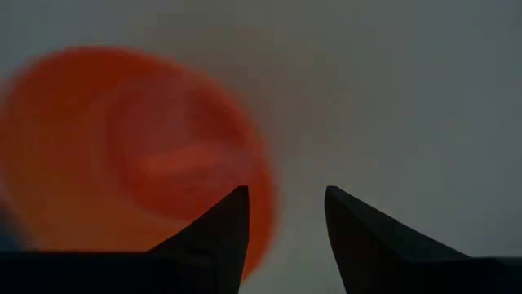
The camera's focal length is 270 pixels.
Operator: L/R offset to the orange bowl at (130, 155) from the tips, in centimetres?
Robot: It comes to 8.4 centimetres to the left.
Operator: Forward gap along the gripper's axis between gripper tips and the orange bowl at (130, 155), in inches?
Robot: The orange bowl at (130, 155) is 1.6 inches ahead.
